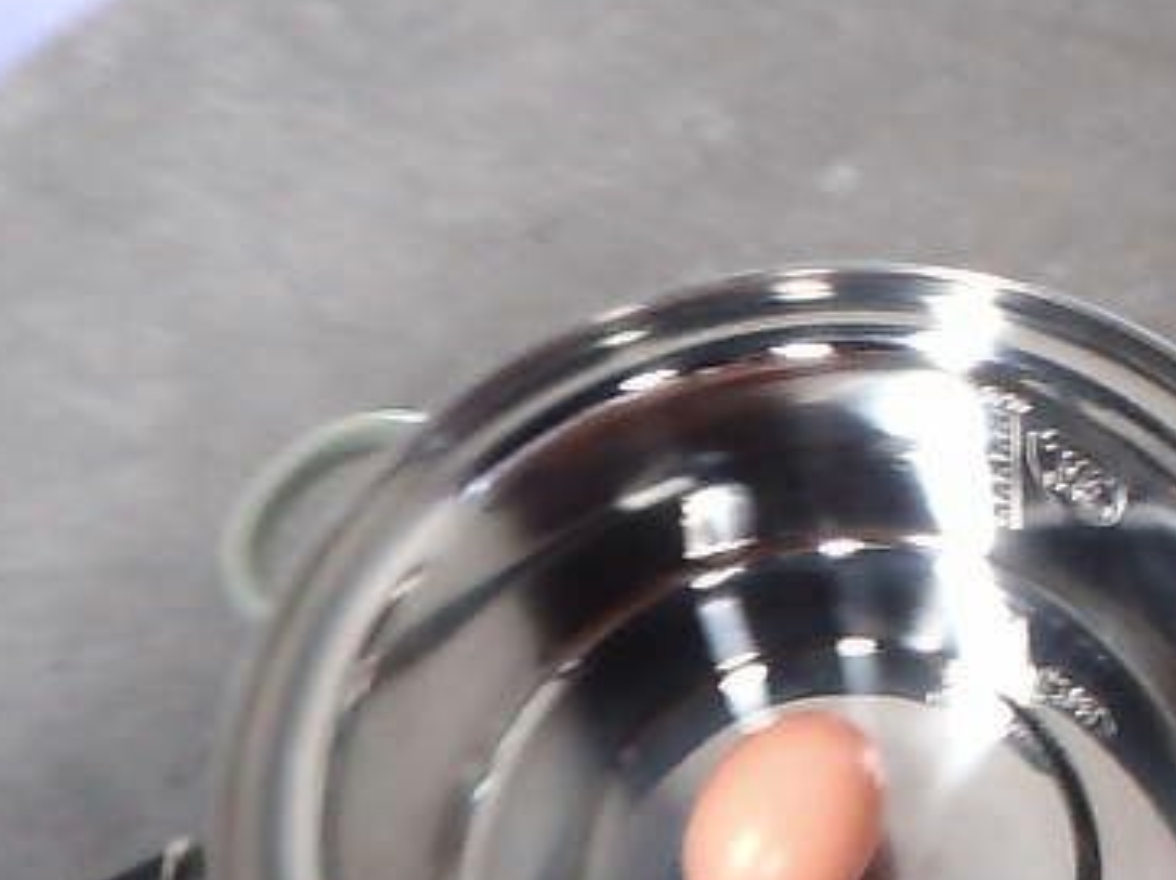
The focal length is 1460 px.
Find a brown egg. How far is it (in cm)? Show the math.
Location: (784, 832)
Edges: (692, 818), (880, 833)
Span in the image = √((880 - 692)² + (833 - 818)²) = 189 px
Real span ≈ 4.4 cm
Depth = focal length × real span / span in the image = 1460 × 4.4 / 189 = 34.0 cm
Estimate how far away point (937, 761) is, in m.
0.393
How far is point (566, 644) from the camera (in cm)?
38.0
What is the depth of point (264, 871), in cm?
30.1
